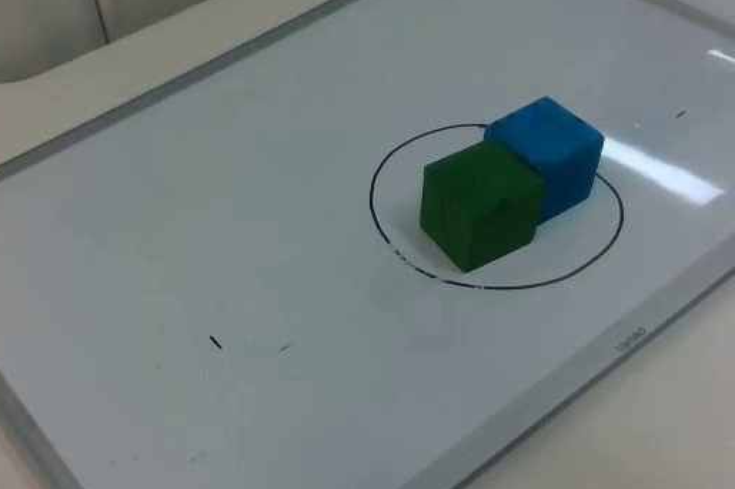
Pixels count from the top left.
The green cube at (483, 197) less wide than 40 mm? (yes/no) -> no
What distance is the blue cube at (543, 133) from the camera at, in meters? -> 0.521 m
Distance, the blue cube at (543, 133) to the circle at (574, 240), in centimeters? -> 6.8 cm
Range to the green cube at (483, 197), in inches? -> 19.4 in
